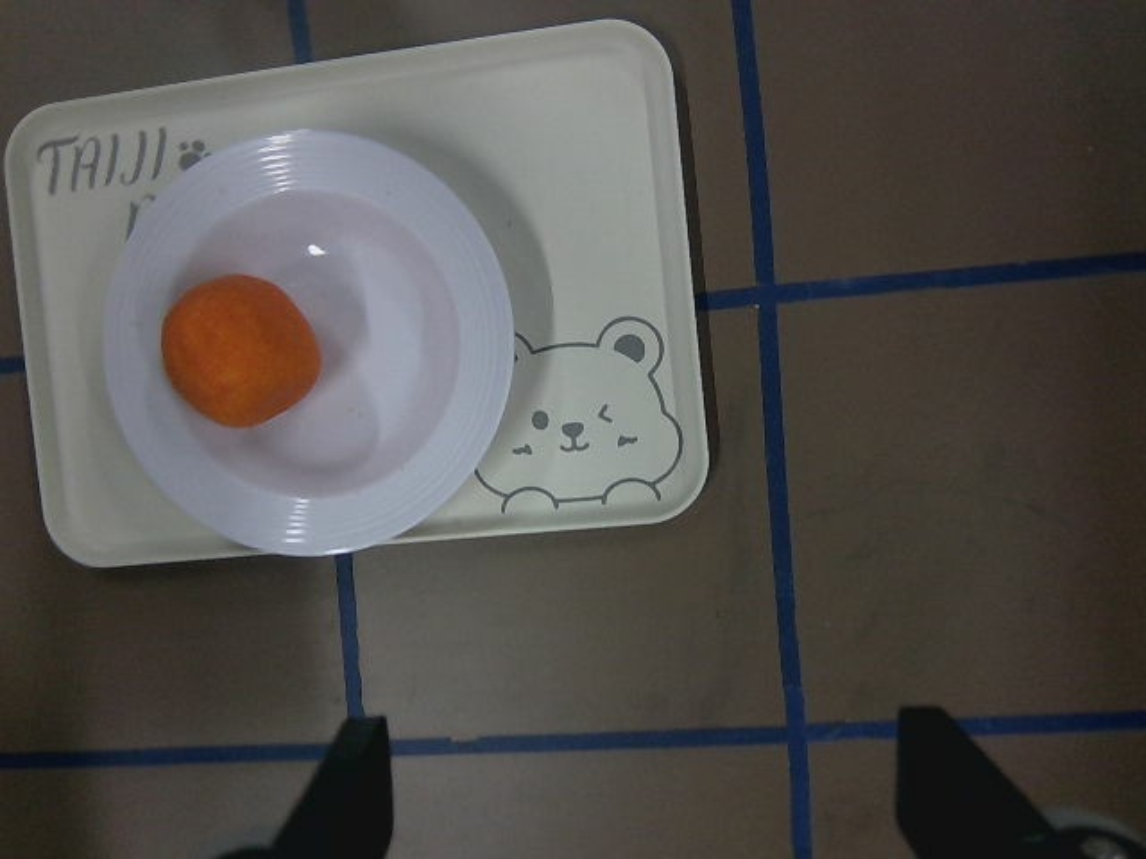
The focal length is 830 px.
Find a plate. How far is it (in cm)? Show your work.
Location: (332, 215)
Edge pixels: (308, 129), (308, 553)
Span in the image = 553 − 129 = 424 px
Physical span ≈ 22.7 cm
Distance from the camera = focal length × physical span / span in the image = 830 × 22.7 / 424 = 44.4 cm
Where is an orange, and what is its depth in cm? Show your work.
Location: (240, 348)
Edge pixels: (205, 283), (272, 416)
Span in the image = √((272 − 205)² + (416 − 283)²) = 149 px
Physical span ≈ 7.2 cm
Distance from the camera = focal length × physical span / span in the image = 830 × 7.2 / 149 = 40.1 cm
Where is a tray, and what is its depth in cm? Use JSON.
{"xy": [547, 126], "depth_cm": 44.7}
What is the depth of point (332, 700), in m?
0.474
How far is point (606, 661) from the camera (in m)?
0.458
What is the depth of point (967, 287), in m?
0.430
